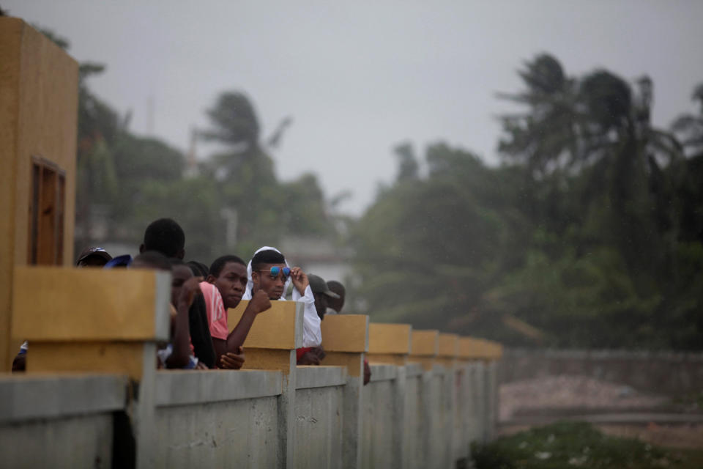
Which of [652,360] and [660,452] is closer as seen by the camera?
[660,452]

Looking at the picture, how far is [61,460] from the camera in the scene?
674 centimetres

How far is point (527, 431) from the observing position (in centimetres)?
4225

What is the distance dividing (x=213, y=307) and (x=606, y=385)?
210 ft

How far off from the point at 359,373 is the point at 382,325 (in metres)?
3.48

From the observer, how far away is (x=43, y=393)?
6.37m

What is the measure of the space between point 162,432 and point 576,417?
153 ft

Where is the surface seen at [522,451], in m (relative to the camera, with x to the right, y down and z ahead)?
(2.77, 3.51, 32.44)

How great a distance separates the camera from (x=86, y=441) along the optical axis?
7027 mm

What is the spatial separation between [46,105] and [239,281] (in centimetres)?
519

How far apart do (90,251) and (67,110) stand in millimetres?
5913

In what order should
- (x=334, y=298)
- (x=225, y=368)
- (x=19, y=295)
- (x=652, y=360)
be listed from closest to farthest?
1. (x=19, y=295)
2. (x=225, y=368)
3. (x=334, y=298)
4. (x=652, y=360)

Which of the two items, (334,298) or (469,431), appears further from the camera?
(469,431)

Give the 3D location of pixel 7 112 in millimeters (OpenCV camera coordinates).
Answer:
(-2517, -893, 14641)

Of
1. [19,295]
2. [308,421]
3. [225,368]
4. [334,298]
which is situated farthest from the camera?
[334,298]

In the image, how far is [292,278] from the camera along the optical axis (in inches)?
517

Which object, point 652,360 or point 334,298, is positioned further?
point 652,360

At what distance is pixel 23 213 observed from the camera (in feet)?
49.5

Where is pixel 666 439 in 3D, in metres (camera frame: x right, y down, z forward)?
(6.05, 3.94, 38.47)

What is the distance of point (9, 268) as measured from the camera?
47.6 ft

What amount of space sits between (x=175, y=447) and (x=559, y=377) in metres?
70.7

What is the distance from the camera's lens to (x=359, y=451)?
14687 mm

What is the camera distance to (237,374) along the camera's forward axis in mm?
9719
